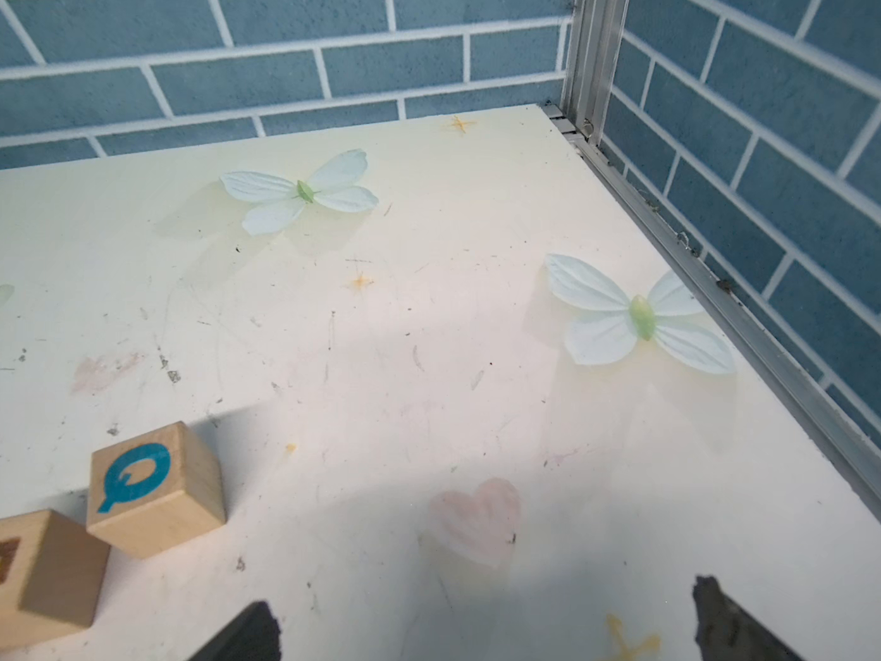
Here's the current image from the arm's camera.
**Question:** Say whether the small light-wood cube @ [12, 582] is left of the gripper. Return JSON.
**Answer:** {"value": true}

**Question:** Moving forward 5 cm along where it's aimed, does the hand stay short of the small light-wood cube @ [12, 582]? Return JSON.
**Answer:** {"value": false}

